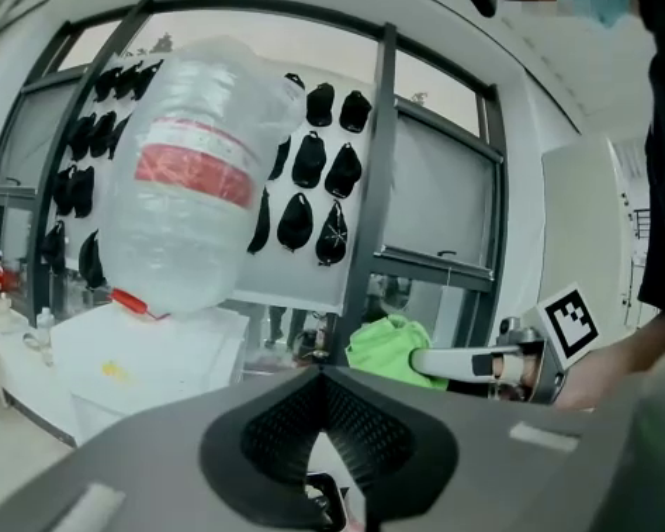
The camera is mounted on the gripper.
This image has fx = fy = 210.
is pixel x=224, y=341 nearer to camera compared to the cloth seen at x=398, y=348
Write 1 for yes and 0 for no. 0
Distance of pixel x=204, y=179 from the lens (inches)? 9.8
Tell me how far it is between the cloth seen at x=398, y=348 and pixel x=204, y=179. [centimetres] 31.9
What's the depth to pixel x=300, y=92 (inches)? 11.5
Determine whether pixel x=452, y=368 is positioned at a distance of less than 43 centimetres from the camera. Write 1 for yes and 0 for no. 1
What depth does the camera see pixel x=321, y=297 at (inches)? 37.2
